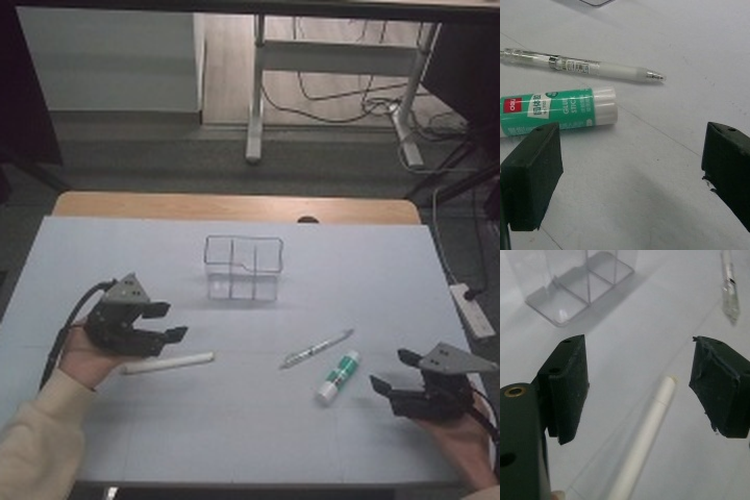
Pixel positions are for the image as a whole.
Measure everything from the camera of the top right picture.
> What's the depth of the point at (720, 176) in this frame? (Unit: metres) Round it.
About 0.09 metres from the camera.
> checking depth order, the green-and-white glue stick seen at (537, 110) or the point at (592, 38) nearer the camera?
The green-and-white glue stick seen at (537, 110), it seems.
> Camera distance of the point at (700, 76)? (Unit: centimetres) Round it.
Approximately 20 centimetres.
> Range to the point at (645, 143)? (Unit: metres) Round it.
It's roughly 0.15 metres from the lens.
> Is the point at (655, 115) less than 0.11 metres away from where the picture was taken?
Nope.
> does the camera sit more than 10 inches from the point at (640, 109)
Nope.
